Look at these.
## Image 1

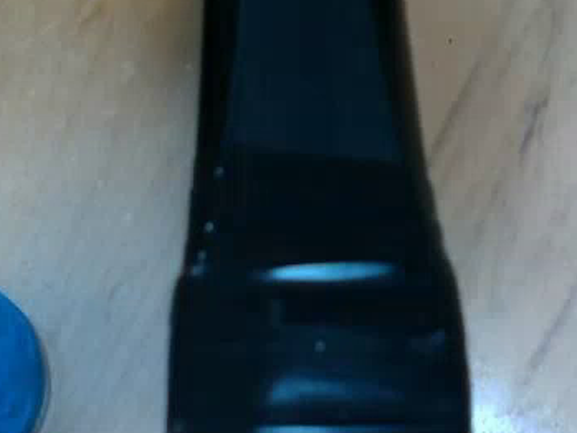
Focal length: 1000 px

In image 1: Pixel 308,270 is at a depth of 8.8 cm.
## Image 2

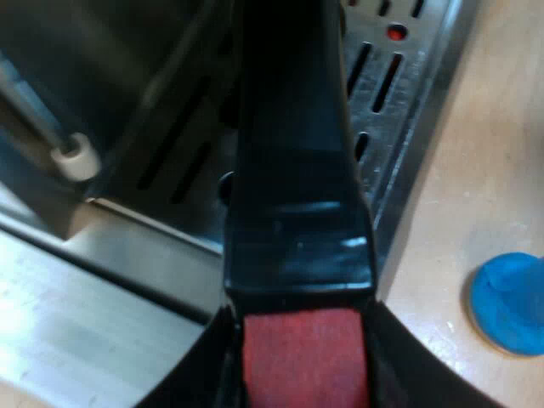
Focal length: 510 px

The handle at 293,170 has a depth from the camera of 9.1 cm.
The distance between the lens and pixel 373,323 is 9.7 cm.
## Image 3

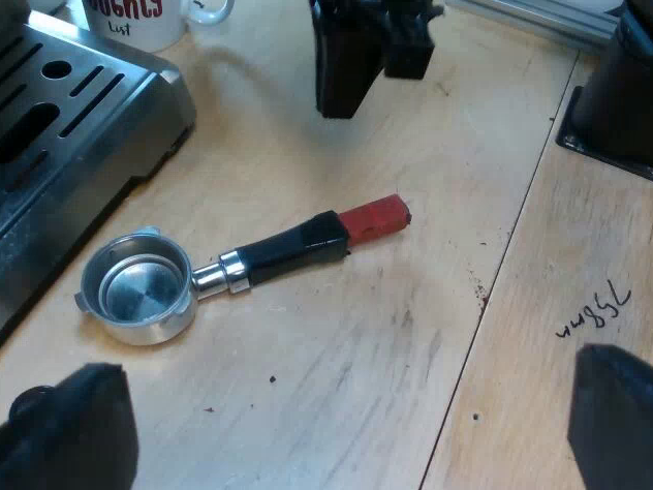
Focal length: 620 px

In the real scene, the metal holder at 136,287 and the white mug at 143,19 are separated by 24.0 cm, point to point.
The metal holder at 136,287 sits 37.3 cm from the camera.
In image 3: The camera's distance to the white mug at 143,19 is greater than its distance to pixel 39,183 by 13.6 cm.
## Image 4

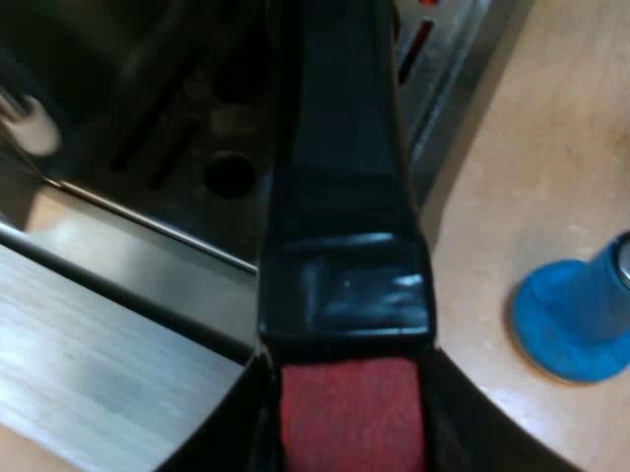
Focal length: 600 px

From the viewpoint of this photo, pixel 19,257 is 21.0 cm away.
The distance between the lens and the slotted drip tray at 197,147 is 22.1 cm.
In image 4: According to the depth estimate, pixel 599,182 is 27.8 cm from the camera.
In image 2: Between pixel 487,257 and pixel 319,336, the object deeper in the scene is pixel 487,257.
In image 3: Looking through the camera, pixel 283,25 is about 56.9 cm away.
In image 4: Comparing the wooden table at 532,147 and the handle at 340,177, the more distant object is the wooden table.
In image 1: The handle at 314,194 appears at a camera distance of 9.2 cm.
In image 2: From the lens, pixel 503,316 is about 24.3 cm away.
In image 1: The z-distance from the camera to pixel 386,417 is 8.2 cm.
